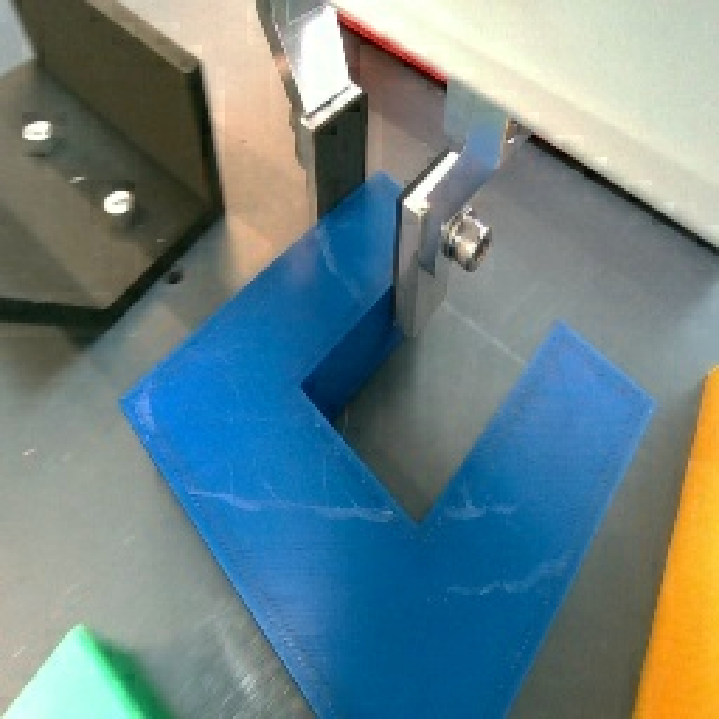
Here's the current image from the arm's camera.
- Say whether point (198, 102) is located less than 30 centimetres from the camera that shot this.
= Yes.
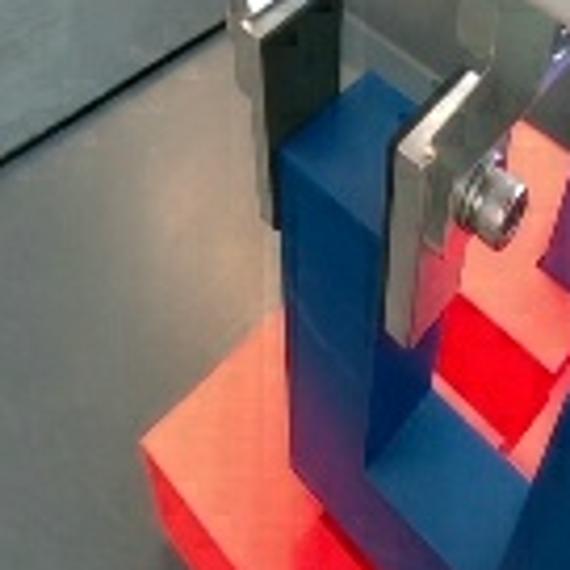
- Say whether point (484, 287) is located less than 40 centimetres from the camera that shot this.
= Yes.
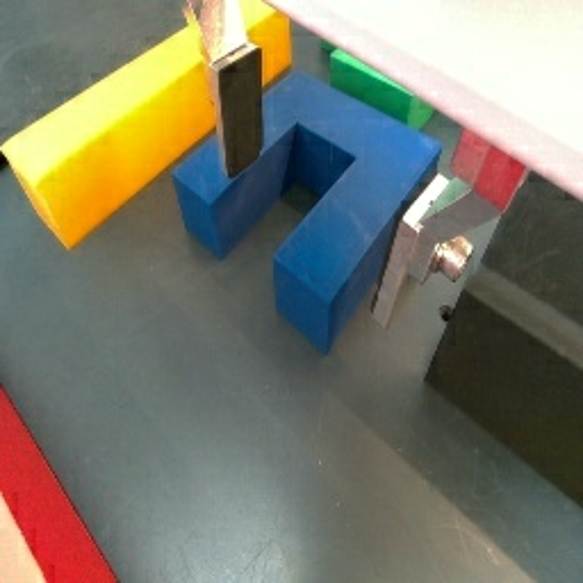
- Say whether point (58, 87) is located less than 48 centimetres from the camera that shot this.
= Yes.
